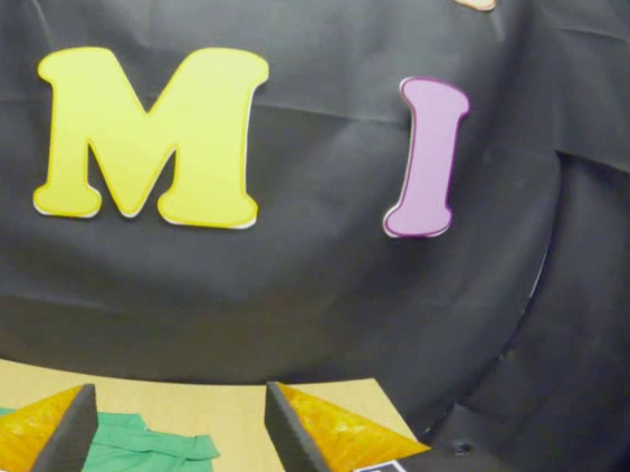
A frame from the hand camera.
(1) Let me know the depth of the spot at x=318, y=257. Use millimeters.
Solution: 594mm
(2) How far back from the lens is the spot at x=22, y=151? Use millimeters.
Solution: 398mm
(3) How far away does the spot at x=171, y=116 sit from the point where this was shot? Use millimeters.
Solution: 468mm
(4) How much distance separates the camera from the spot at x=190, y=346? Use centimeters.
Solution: 57.5cm
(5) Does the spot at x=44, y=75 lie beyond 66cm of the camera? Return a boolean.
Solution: false
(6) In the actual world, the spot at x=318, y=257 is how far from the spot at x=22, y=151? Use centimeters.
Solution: 51.9cm
